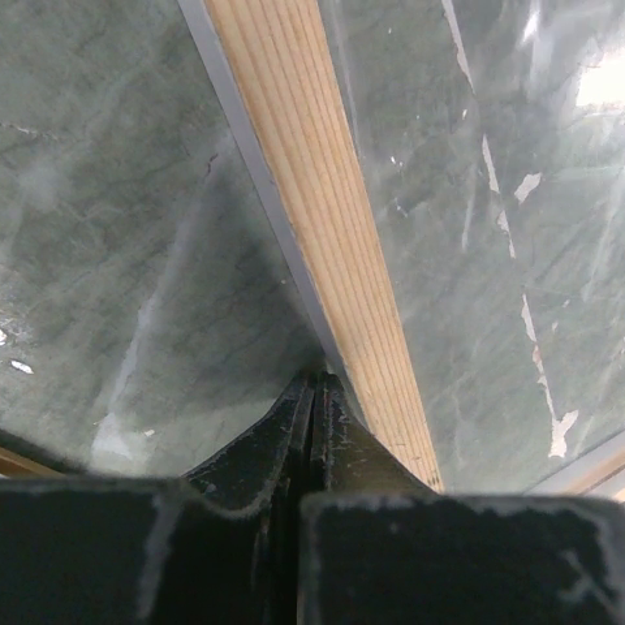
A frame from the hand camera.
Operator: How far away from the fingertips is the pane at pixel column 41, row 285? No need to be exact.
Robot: ~7 cm
